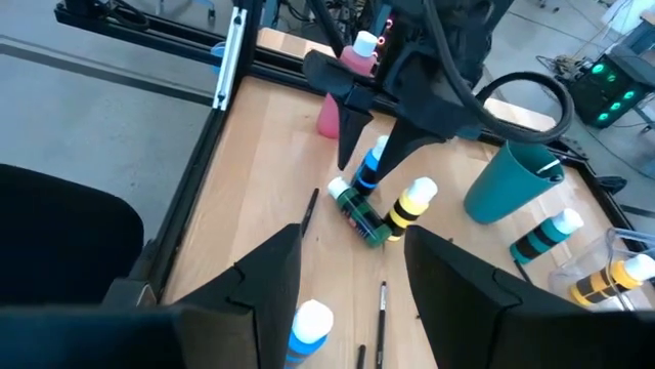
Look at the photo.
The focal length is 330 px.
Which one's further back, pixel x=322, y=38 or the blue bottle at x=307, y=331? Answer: pixel x=322, y=38
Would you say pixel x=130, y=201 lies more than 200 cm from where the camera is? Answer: no
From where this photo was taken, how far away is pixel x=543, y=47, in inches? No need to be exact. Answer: 155 in
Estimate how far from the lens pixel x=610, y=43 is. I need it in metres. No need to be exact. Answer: 3.38 m
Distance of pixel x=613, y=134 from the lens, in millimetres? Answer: 3078 mm
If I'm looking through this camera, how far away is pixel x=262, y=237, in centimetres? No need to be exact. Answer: 39 cm
